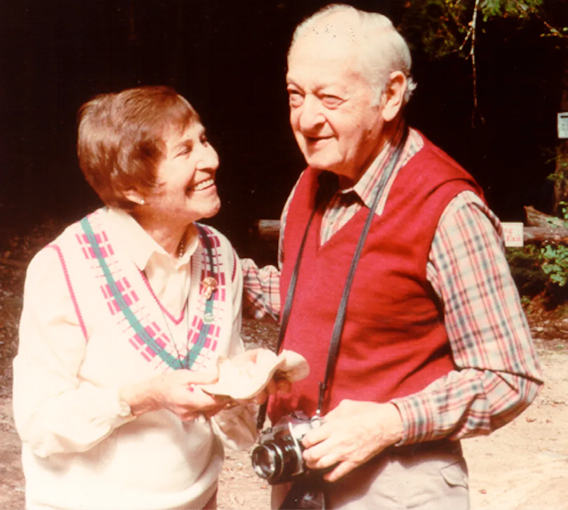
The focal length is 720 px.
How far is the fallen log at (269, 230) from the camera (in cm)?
744.9
